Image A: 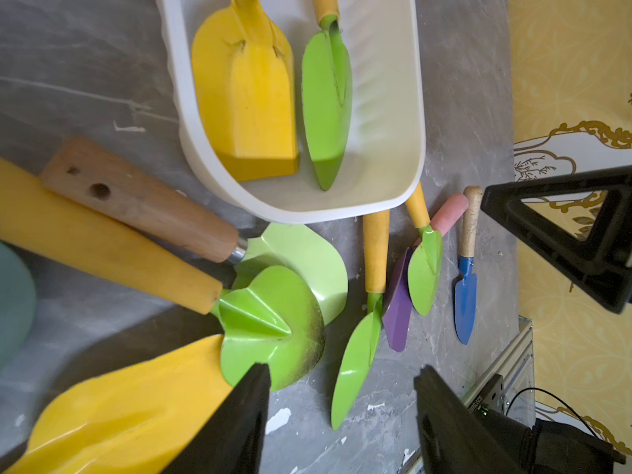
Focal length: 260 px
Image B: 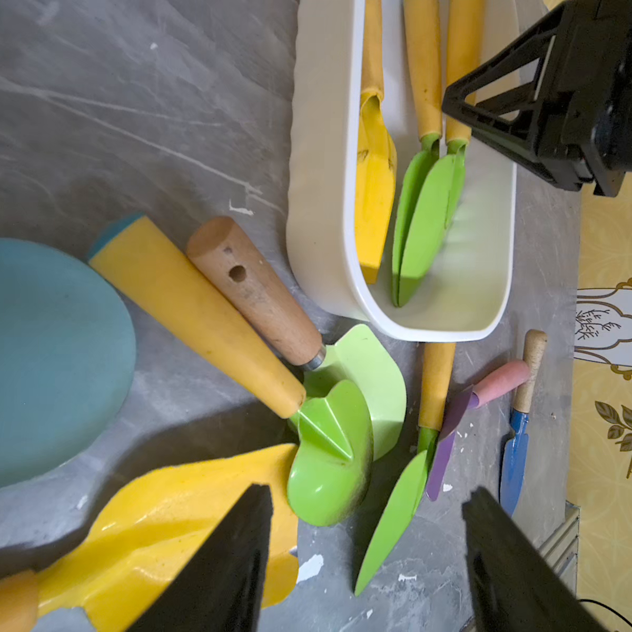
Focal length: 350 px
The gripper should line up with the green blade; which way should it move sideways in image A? right
